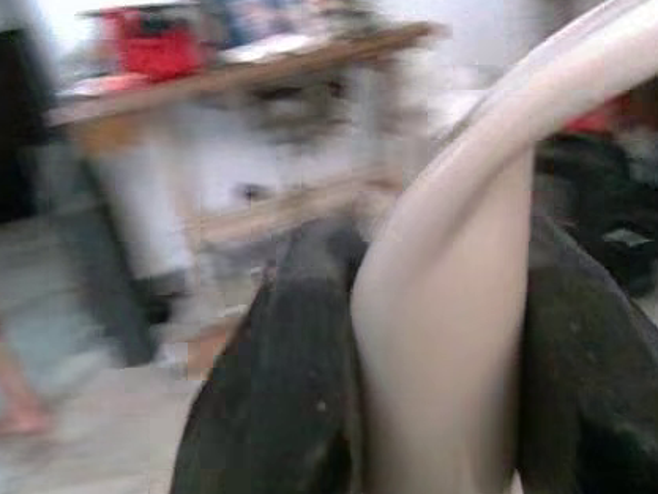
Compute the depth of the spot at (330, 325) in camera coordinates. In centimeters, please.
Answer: roughly 6.5 cm
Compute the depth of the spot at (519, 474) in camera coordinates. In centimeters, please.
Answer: roughly 7.2 cm
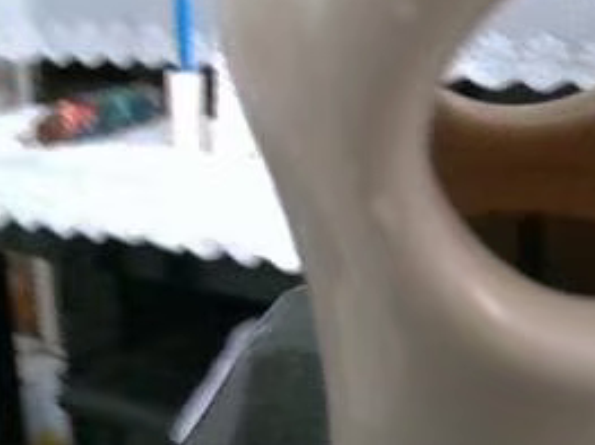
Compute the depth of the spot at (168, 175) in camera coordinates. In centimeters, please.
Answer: roughly 105.0 cm
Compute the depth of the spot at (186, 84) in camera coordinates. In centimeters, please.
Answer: roughly 113.2 cm
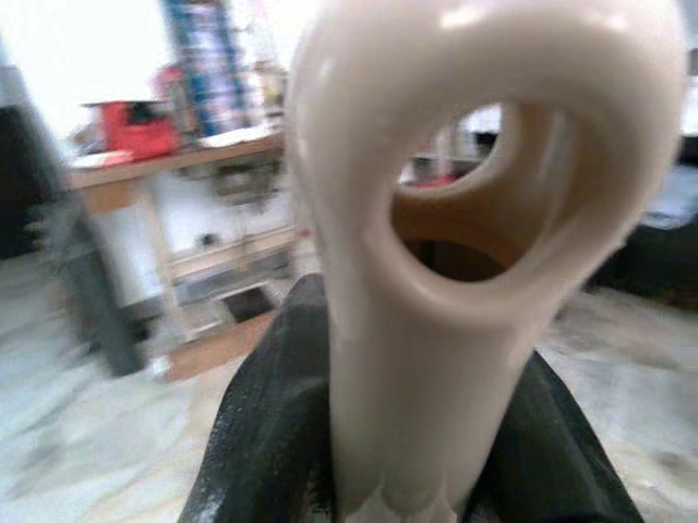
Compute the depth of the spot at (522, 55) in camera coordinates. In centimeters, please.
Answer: roughly 5.0 cm
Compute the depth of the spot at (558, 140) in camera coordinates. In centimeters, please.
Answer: roughly 6.2 cm
